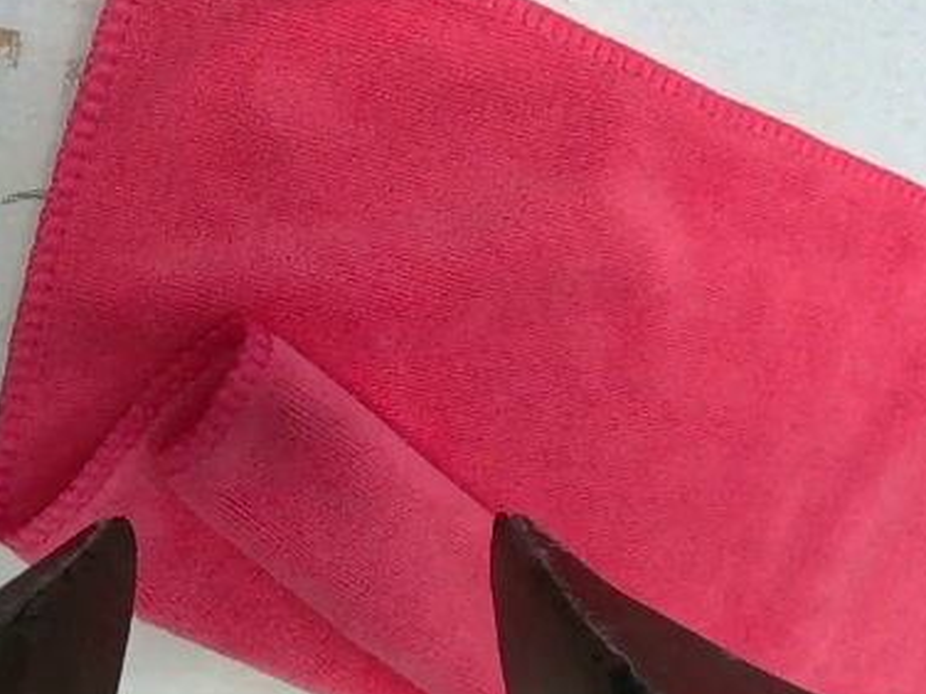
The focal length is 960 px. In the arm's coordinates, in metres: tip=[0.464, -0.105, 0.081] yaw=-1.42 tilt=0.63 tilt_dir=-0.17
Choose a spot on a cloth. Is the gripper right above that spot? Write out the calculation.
Cloth: pixel (508, 269)
Going straight down, the gripper lands at: (269, 431)
Gap right in the image ≈ 0.056 m
Gap up in the image ≈ 0.029 m
Image right, in the arm's axes = (cos(yaw), sin(yaw)) = (cos(-1.42), sin(-1.42)) = (0.150, -0.989)
Image up, in the arm's axes = (-sin(yaw), cos(yaw)) = (0.989, 0.150)
Move = gap right × image right + gap up × image up = 0.056 × (0.150, -0.989) + 0.029 × (0.989, 0.150) = (0.037, -0.051) m
Goal = tip + move = (0.464, -0.105) + (0.037, -0.051) = (0.501, -0.156) m
Distance to move = √(0.037² + (-0.051)²) = 0.063 m
Lined up (within 0.02 m)? 0.063 ≥ 0.02, so no
